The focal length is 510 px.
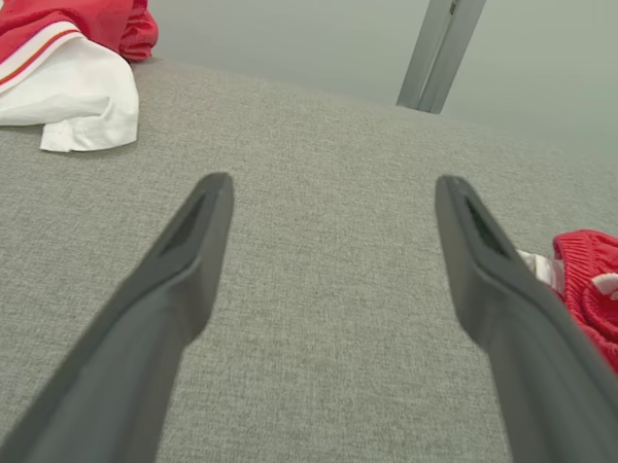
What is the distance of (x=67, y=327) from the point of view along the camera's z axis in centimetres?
21.8

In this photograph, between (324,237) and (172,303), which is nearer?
(172,303)

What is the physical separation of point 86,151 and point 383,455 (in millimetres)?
233

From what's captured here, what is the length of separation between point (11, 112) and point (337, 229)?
212mm

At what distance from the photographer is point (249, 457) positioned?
19.8cm

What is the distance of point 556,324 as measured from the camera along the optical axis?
0.073 metres

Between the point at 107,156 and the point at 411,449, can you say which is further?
the point at 107,156

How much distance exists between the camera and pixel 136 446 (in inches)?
2.66

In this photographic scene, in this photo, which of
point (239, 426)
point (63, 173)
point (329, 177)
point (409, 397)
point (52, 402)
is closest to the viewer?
point (52, 402)

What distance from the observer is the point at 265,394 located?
0.705 feet

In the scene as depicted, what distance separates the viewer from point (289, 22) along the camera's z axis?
70.1cm

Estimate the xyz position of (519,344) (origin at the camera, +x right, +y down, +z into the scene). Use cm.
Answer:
(3.0, 1.6, 7.3)

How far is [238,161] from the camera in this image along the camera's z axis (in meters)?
0.328

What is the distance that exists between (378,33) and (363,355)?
23.23 inches

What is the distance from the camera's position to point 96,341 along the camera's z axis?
0.070m

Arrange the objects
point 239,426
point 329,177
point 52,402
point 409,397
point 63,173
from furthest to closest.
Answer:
point 329,177, point 63,173, point 409,397, point 239,426, point 52,402

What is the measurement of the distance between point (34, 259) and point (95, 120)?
0.096m

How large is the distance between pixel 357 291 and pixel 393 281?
23 mm

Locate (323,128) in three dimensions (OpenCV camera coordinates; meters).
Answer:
(0.012, -0.082, 0.390)

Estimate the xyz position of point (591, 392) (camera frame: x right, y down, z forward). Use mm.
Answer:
(35, 20, 65)

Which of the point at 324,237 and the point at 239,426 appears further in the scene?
the point at 324,237

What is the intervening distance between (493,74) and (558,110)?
0.129m

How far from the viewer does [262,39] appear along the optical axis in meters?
0.720
